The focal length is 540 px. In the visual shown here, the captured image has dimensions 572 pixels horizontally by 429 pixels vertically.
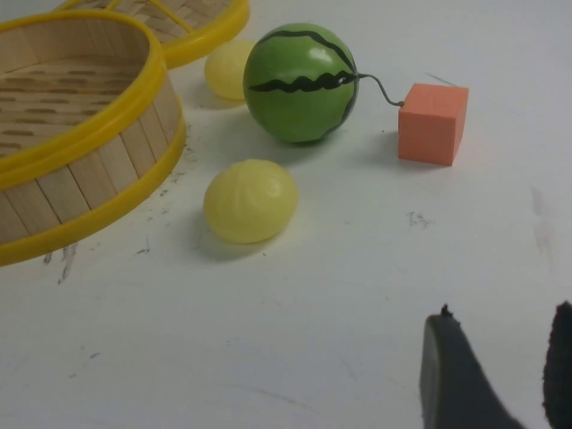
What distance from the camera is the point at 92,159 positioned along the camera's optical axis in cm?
31.7

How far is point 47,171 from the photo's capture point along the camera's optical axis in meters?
0.305

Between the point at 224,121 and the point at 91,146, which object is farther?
the point at 224,121

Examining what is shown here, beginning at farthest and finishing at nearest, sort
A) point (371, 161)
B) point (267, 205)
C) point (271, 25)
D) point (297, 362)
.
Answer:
point (271, 25)
point (371, 161)
point (267, 205)
point (297, 362)

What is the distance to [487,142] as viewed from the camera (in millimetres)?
348

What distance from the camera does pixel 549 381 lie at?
0.356 ft

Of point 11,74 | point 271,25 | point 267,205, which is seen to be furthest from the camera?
point 271,25

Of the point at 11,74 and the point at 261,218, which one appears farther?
the point at 11,74

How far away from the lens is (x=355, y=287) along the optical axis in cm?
27.8

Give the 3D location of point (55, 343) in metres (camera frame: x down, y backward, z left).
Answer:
(0.067, -0.282, 0.120)

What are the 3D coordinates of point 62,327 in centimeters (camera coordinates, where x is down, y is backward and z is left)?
(6.0, -28.9, 11.9)

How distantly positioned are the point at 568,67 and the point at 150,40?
0.987 feet

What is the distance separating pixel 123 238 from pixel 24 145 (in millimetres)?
110

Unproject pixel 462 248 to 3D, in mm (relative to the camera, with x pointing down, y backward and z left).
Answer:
(18, -288, -94)

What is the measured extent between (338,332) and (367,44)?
0.296 meters

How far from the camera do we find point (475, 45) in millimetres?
441

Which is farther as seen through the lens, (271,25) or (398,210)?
(271,25)

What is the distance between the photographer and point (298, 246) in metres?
0.307

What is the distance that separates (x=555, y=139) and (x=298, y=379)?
225 millimetres

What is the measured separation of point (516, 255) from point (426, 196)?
0.210 feet

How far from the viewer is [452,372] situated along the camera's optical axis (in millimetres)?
90

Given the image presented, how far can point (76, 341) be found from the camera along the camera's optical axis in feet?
0.920

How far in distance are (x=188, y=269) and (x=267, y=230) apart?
0.165ft
